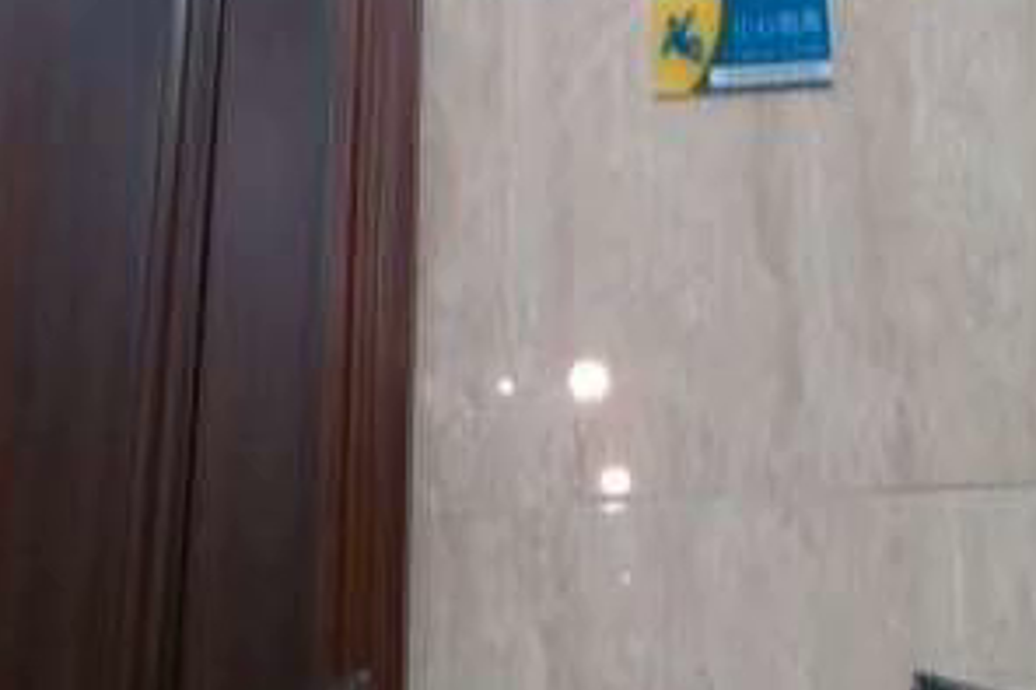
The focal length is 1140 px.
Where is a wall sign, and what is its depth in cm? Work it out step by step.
Pixel: (740, 33)
Opposite edges: (653, 43), (828, 29)
Size in pixels = √((828 − 653)² + (43 − 29)²) = 176 px
Physical size ≈ 11.7 cm
Depth = focal length × physical size ÷ size in pixels = 1140 × 11.7 ÷ 176 = 75.8 cm
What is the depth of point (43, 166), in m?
0.874
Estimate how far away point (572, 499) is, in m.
0.687
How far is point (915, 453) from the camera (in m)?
0.684
